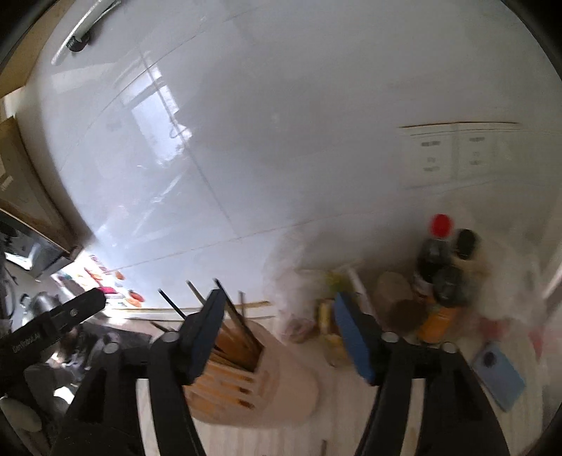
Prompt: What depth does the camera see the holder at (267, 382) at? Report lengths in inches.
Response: about 7.4 in

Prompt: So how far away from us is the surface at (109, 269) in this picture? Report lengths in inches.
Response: about 18.1 in

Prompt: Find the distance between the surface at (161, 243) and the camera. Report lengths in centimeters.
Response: about 37.0 cm

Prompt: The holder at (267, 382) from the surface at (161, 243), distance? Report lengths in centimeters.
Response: about 31.3 cm

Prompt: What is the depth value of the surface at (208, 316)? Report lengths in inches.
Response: about 3.4 in

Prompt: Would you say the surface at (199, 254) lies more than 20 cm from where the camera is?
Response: yes

